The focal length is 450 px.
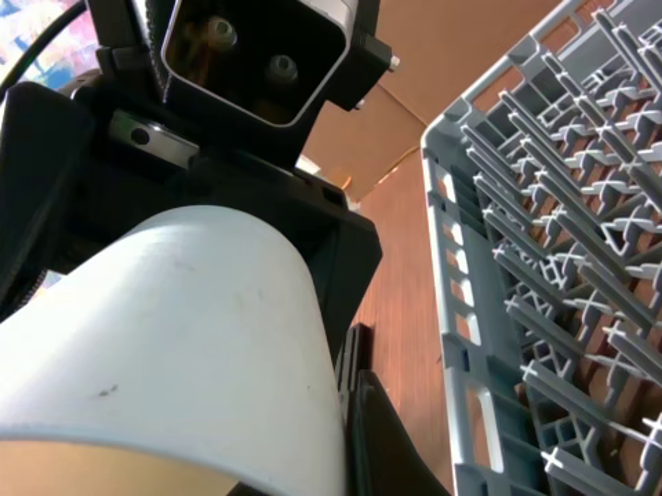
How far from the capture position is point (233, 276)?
0.309 ft

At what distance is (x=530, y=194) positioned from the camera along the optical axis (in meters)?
0.468

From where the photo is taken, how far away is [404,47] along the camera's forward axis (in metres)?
0.677

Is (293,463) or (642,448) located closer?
(293,463)

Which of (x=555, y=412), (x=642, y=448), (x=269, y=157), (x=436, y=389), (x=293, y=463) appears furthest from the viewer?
(x=436, y=389)

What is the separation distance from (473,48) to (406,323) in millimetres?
426

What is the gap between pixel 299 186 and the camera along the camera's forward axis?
15.7cm

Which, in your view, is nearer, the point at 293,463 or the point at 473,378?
the point at 293,463

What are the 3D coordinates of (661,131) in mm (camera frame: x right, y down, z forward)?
(292, -103, 387)

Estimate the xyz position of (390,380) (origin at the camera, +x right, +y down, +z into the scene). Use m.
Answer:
(0.070, 0.154, 0.516)

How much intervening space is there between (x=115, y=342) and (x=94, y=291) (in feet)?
0.059

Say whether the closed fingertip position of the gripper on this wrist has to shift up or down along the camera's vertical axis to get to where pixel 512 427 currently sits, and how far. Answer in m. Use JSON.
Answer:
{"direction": "down", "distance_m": 0.094}

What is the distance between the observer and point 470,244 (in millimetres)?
453

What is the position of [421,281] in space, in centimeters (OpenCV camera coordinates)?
(11.7, 4.4, 57.6)

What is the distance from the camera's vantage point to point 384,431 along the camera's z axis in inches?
2.78

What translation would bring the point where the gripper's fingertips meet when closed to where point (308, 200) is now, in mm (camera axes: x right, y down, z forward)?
(-9, -51, 57)

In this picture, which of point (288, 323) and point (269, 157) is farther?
point (269, 157)

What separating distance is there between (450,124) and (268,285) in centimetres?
51.7

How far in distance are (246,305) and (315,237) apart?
0.072m

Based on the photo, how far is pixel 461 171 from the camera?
1.815 ft

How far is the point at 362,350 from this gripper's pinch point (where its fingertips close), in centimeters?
50.6

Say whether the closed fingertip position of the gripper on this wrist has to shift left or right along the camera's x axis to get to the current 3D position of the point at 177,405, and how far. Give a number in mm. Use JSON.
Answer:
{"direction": "left", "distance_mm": 22}

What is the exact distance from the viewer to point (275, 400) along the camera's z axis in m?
0.071

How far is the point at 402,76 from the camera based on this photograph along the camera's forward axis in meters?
0.708

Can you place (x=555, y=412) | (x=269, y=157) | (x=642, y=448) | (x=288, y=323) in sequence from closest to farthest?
1. (x=288, y=323)
2. (x=269, y=157)
3. (x=642, y=448)
4. (x=555, y=412)

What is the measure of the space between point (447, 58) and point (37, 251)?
26.98 inches

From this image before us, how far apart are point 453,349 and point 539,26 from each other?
1.196ft
